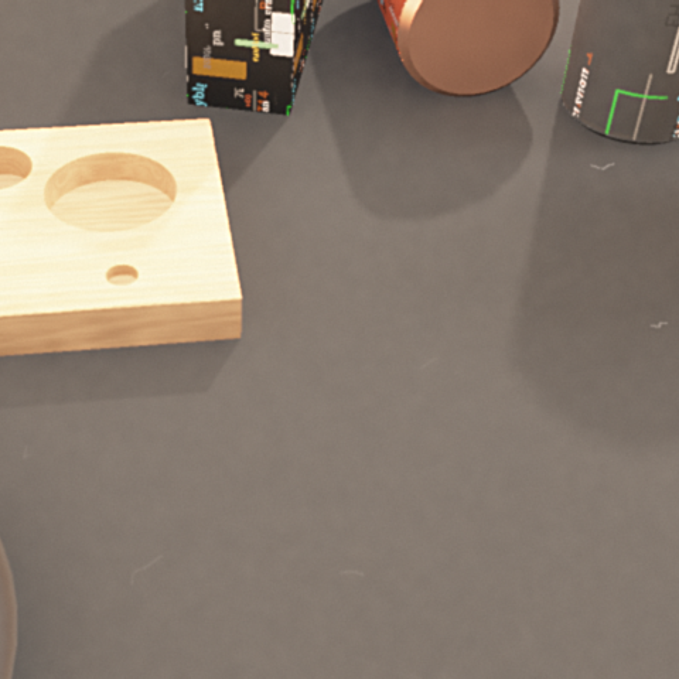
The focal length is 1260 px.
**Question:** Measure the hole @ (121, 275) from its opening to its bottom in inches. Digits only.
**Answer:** 0.2

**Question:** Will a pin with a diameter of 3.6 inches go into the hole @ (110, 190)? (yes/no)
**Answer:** no

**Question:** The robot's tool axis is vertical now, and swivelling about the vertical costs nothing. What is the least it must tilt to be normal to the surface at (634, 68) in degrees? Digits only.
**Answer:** 90

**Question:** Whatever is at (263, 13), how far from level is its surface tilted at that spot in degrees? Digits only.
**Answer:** 90

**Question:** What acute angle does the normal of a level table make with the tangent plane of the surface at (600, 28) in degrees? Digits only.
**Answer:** 0

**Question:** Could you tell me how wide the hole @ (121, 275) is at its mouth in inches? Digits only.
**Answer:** 0.5

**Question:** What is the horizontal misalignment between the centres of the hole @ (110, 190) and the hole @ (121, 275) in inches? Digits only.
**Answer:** 2.1

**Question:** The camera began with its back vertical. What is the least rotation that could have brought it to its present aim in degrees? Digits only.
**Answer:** 43

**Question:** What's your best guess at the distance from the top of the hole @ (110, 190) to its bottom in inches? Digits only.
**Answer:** 0.6

